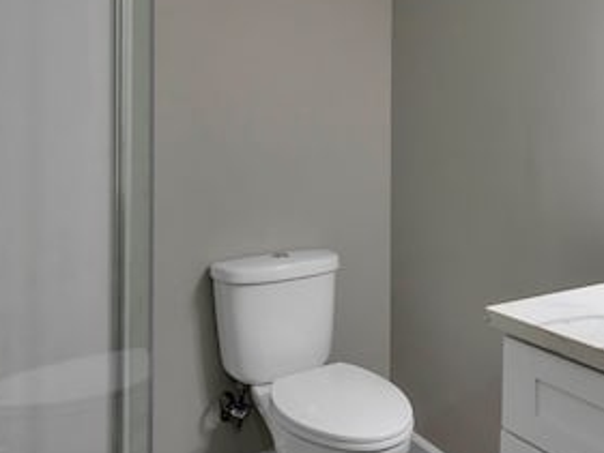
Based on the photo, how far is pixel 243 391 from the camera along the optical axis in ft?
7.23

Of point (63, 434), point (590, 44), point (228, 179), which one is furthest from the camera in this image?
point (228, 179)

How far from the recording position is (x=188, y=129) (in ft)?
6.72

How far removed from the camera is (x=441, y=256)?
215 cm

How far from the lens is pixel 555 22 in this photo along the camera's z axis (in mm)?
1611

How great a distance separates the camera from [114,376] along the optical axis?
6.10 feet

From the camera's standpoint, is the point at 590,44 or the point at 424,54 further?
the point at 424,54

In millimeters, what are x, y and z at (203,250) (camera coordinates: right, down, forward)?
(-307, 66, 2123)

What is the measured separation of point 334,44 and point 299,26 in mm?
149

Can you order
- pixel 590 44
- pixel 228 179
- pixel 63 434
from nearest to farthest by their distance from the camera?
pixel 590 44 → pixel 63 434 → pixel 228 179

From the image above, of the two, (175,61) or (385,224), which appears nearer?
(175,61)

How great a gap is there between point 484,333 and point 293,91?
105 cm

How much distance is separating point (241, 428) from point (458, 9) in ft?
5.25

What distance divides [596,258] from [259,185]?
1.12 metres

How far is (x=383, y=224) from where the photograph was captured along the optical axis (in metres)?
2.41

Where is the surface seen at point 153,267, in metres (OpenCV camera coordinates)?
(-0.44, 0.11, 2.02)

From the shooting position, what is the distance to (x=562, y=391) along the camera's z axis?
101cm

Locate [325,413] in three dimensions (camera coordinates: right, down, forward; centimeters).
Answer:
(7, 48, 171)

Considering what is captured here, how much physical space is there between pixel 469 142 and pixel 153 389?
1273 millimetres

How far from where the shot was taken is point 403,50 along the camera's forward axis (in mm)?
2262

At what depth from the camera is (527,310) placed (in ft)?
3.64

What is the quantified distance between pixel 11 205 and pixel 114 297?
0.39 meters

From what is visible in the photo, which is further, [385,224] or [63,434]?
[385,224]
